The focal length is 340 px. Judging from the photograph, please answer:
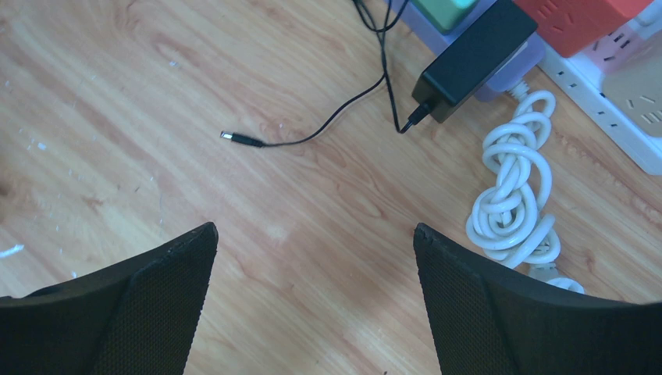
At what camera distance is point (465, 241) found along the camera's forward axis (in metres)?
0.28

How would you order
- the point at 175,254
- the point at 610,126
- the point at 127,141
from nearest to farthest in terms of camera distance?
1. the point at 175,254
2. the point at 610,126
3. the point at 127,141

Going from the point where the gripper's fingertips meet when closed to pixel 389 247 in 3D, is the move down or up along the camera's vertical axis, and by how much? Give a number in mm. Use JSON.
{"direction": "down", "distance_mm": 33}

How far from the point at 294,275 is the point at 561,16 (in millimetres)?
272

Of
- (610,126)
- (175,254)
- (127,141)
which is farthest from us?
(127,141)

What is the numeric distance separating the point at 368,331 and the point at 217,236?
7.50 inches

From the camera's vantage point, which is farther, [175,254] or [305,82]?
[305,82]

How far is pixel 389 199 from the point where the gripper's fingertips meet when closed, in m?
0.15

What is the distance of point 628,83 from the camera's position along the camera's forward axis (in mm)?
213

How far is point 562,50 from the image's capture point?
237 mm

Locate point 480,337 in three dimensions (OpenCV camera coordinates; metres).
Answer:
(0.038, 0.038, 0.083)

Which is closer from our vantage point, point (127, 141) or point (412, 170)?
point (412, 170)

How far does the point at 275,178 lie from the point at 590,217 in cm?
26.1

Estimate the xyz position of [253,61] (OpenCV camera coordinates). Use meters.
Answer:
(-0.066, -0.110, 0.296)

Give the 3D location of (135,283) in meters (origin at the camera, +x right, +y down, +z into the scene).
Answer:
(-0.049, 0.025, 0.085)

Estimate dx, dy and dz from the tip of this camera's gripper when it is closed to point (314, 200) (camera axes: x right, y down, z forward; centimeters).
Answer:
(-0.6, -0.7, 14.2)

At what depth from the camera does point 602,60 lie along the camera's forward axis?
0.24m

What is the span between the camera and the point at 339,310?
11.39 inches

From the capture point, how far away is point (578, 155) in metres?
0.27

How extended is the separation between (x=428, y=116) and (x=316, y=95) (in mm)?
97

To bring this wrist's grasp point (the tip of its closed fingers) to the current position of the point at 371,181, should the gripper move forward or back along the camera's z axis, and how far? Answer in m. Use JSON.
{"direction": "forward", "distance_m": 0.137}

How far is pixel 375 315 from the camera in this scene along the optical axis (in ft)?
0.94

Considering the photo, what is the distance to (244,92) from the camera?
0.30 metres

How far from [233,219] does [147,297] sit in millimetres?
211

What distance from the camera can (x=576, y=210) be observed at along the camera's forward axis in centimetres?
26.9

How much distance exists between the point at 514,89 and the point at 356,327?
9.17 inches

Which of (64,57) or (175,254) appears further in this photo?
(64,57)
